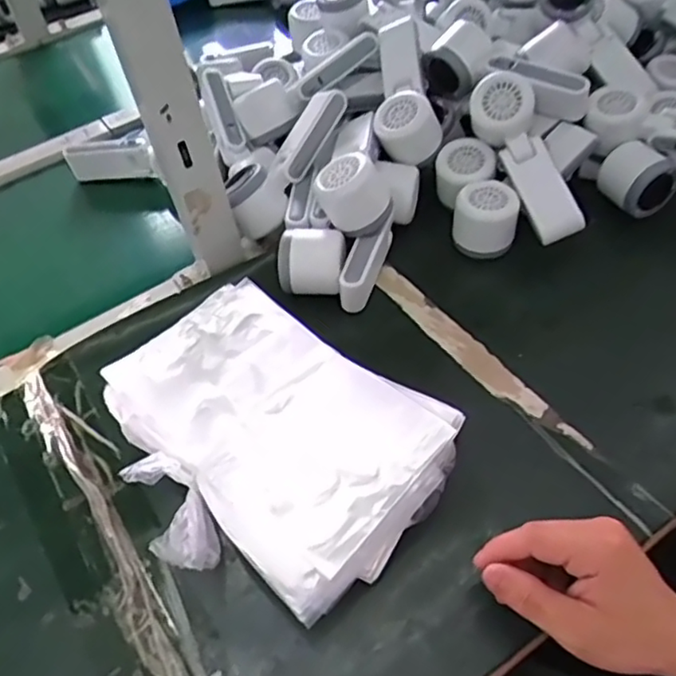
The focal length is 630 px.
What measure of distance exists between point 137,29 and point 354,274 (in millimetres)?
247

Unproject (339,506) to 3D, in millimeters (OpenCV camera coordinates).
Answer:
(1, 109, 410)

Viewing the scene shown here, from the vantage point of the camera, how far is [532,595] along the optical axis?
365 millimetres

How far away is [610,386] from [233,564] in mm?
319

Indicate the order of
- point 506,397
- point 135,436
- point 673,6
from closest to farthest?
point 135,436, point 506,397, point 673,6

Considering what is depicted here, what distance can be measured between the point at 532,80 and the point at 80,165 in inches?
20.34

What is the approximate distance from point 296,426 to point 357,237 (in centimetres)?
22.0

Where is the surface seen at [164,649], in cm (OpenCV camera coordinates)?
(-11.2, 20.1, 40.8)

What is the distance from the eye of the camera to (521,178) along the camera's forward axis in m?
0.585

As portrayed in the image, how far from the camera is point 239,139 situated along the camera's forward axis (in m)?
0.673

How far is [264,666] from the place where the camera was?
0.396 m

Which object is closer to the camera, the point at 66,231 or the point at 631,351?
the point at 631,351

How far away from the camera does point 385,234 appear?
59.2 cm

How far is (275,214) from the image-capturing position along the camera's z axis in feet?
2.012

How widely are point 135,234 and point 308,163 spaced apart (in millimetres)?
314

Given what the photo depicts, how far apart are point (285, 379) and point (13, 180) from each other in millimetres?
524

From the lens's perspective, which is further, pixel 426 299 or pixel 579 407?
pixel 426 299

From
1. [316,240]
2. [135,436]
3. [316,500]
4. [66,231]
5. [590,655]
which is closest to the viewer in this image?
[590,655]

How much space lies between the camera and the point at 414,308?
1.897ft

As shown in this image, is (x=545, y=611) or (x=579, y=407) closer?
(x=545, y=611)

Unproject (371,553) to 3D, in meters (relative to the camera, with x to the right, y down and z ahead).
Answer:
(0.021, 0.140, 0.411)

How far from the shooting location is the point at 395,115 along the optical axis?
614 mm

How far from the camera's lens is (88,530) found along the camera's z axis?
469mm
